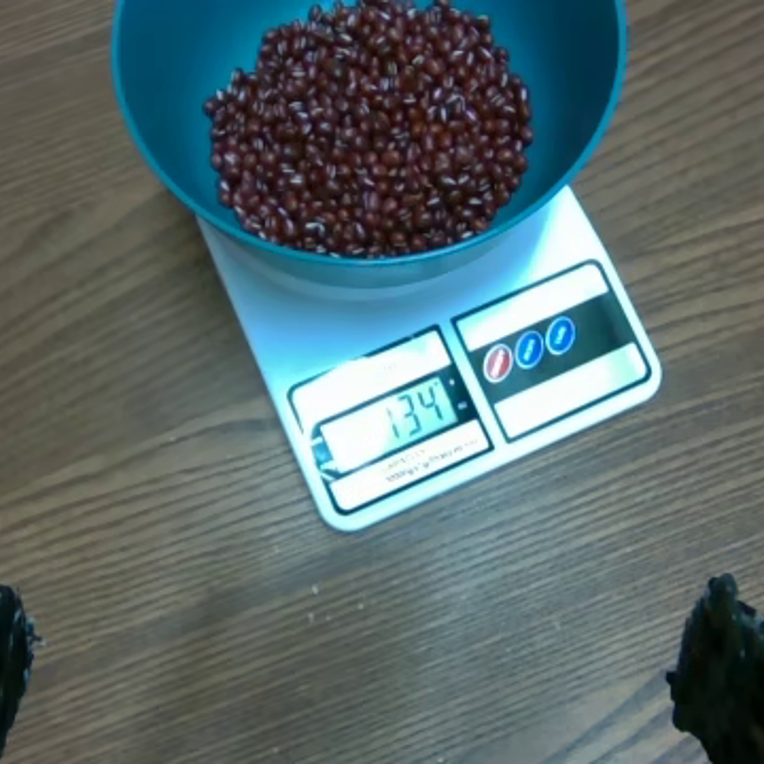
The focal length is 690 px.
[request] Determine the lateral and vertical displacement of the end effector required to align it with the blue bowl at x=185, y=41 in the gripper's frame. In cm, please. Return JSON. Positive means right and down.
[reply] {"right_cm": -6.8, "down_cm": -7.5}
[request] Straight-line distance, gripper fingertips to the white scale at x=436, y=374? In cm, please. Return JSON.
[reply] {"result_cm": 19.2}
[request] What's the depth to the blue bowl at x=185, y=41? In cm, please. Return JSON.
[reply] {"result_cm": 25.9}
